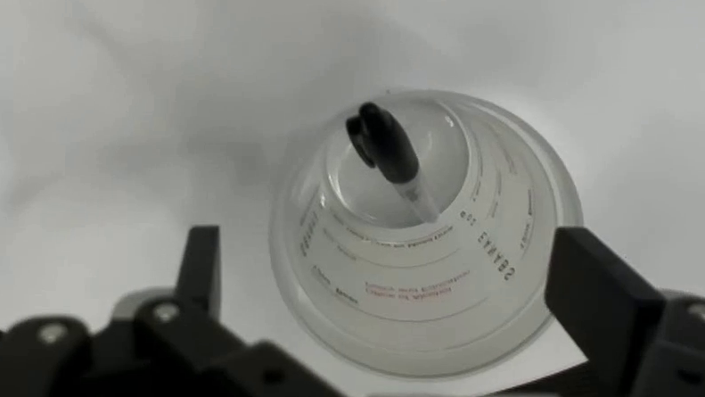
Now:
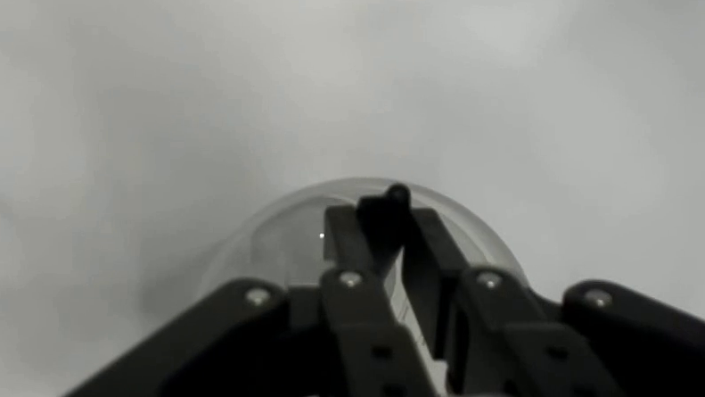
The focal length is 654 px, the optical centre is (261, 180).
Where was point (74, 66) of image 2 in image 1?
out of view
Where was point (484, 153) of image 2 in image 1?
[576, 25]
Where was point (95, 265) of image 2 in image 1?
[200, 115]
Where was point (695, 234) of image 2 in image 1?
out of view
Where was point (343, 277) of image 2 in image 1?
on the gripper
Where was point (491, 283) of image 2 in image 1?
on the gripper
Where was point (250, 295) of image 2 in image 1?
on the gripper
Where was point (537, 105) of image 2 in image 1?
out of view
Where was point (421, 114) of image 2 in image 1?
out of view
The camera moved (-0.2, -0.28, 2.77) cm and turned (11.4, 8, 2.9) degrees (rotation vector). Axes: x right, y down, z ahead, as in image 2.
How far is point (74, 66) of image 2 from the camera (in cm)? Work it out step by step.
In image 1: out of view, so can't triangulate
Depth by eye ≈ 26.7 cm
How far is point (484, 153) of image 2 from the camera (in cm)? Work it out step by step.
In image 1: (576, 25)
Lens distortion: small
With the camera's turn undone = (576, 25) rotated by (-11.4, -8, -2.9) degrees = (459, 150)
Shift in x = 459 - 484 = -25 px
Pixels from centre = 459 - 261 = 198 px
Depth = (focal length × move right - pixels from centre × move ahead) / shift = (654 × (-0.2) - 198 × 2.77) / (-25) = (-130.8 - 548.46) / (-25) = -679.26 / (-25) = 27.2 cm
